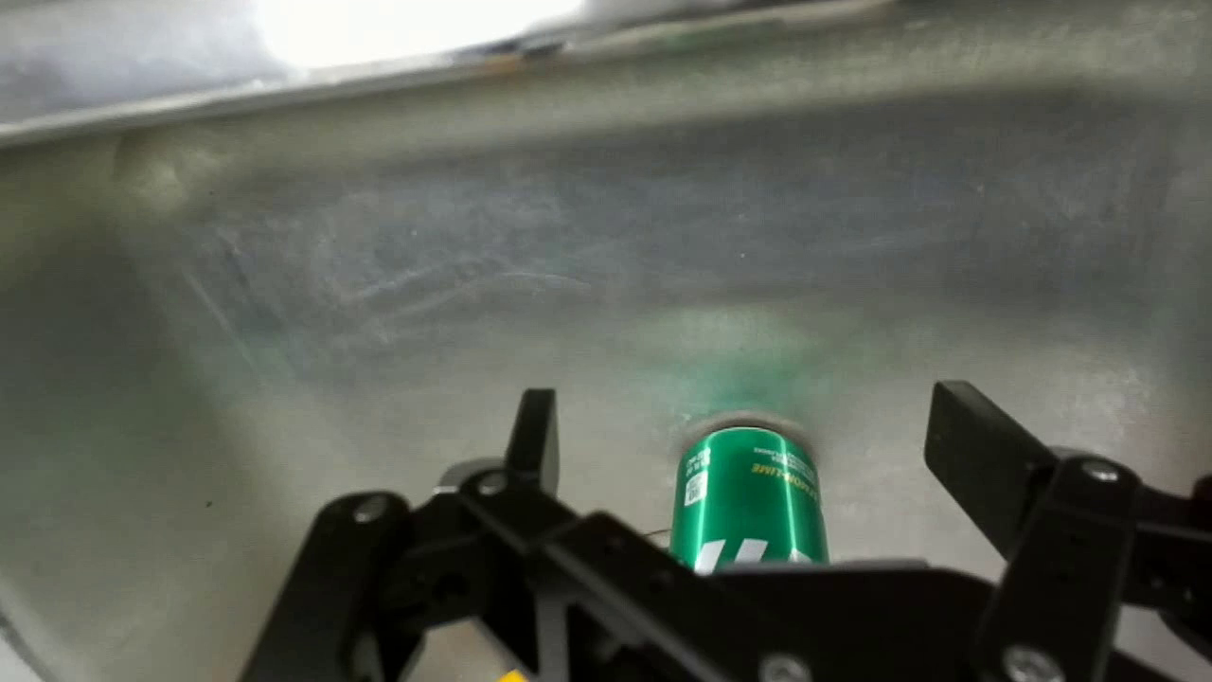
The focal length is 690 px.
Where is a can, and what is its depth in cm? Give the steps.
Location: (747, 498)
Edge pixels: (675, 498), (819, 484)
Span in the image = sqrt((819 - 675)**2 + (498 - 484)**2) = 145 px
Real span ~ 4.9 cm
Depth = focal length * real span / span in the image = 690 * 4.9 / 145 = 23.3 cm
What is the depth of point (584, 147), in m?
0.210
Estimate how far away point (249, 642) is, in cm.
27.8
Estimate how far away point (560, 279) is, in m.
0.237
